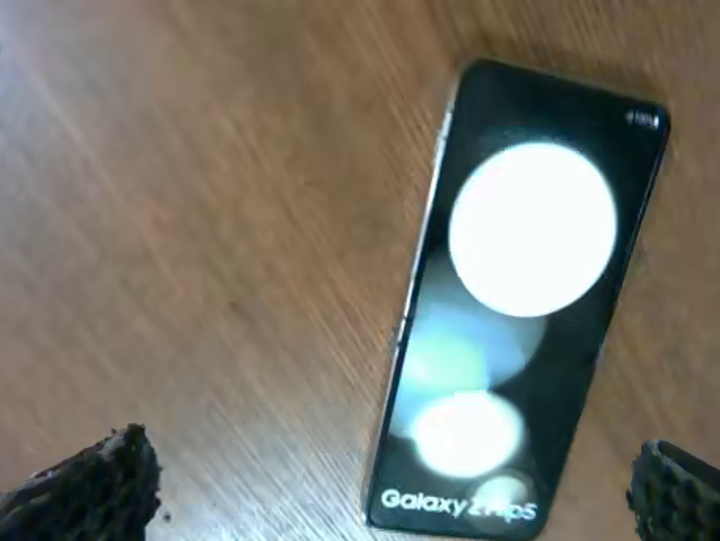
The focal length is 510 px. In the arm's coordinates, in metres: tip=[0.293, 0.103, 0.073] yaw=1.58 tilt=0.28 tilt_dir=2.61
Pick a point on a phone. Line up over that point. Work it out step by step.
Phone: pixel (552, 143)
Spot straight below the gripper: (365, 325)
Gap right in the image ≈ 0.064 m
Gap up in the image ≈ 0.063 m
Image right, in the arm's axes = (cos(yaw), sin(yaw)) = (cos(1.58), sin(1.58)) = (-0.009, 1.000)
Image up, in the arm's axes = (-sin(yaw), cos(yaw)) = (-1.000, -0.009)
Move = gap right · image right + gap up · image up = 0.064 · (-0.009, 1.000) + 0.063 · (-1.000, -0.009) = (-0.064, 0.063) m
New position = tip + move = (0.293, 0.103) + (-0.064, 0.063) = (0.229, 0.166) m
Length of the move = √((-0.064)² + 0.063²) = 0.090 m
Lined up before the move (within 0.02 m)? 0.090 ≥ 0.02, so no
